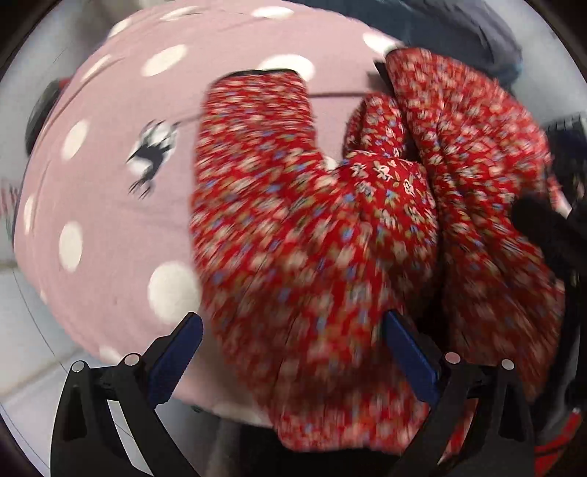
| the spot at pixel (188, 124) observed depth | 0.208 m. |
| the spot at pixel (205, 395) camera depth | 0.219 m. |
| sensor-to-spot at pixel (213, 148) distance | 0.156 m. |
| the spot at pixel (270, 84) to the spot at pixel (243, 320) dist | 0.207 m. |
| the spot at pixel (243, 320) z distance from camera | 0.134 m. |
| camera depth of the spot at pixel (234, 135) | 0.157 m. |
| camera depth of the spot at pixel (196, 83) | 0.207 m. |
